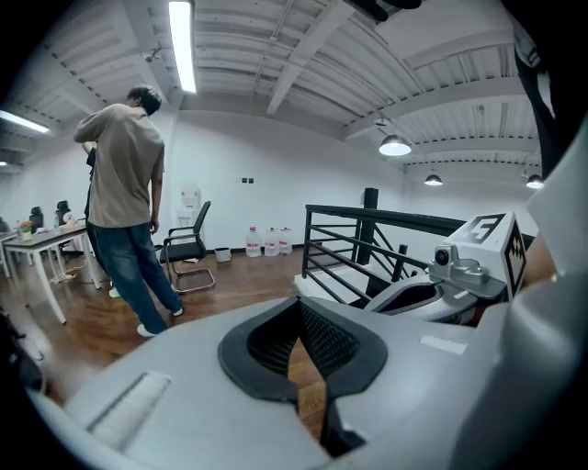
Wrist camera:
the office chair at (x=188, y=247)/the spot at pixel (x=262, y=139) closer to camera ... the office chair at (x=188, y=247)
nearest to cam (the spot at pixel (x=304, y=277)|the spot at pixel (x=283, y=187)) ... the spot at pixel (x=304, y=277)
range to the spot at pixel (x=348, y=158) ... 2.9 m
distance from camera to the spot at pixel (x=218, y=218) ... 2.1 m
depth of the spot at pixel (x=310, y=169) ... 2.6 m
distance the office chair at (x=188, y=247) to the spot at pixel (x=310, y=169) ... 2.4 m
